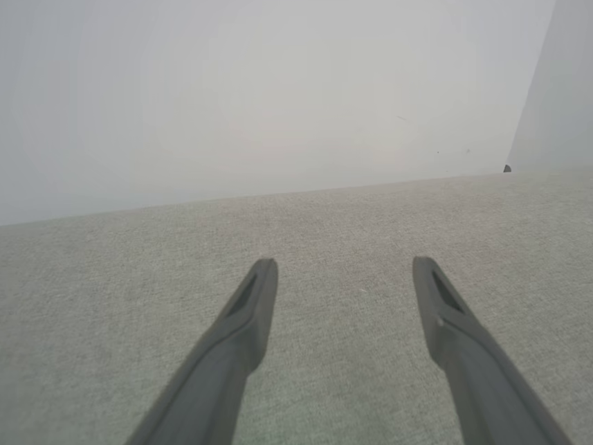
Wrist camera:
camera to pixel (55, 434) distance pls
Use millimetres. 158 mm
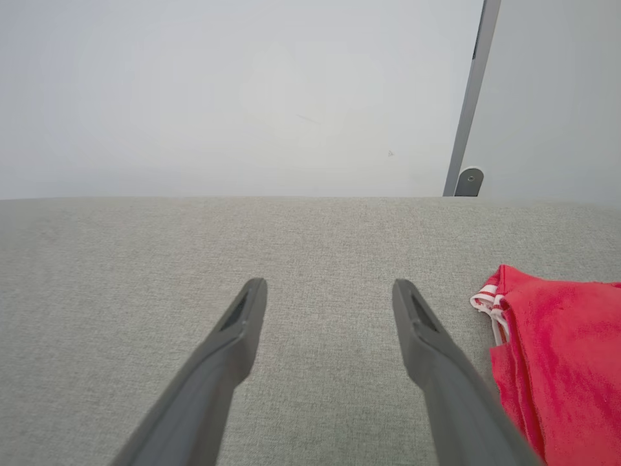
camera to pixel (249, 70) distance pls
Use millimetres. 478 mm
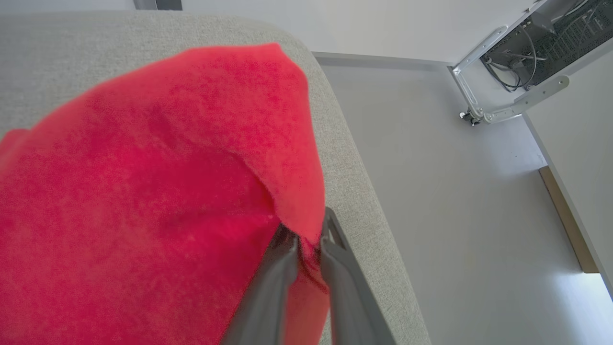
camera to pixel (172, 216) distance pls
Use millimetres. 144 mm
